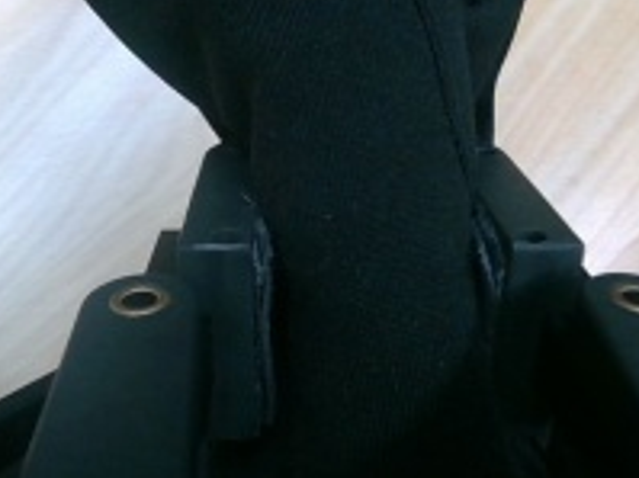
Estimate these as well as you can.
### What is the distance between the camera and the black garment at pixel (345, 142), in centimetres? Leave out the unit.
8.6

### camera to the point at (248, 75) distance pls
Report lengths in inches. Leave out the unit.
3.5

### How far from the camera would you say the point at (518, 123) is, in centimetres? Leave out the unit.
28.5

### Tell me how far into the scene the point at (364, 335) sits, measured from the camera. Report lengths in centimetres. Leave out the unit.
8.6

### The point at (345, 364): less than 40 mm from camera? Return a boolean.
false

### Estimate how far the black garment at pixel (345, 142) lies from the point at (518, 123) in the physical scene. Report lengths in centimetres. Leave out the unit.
21.7

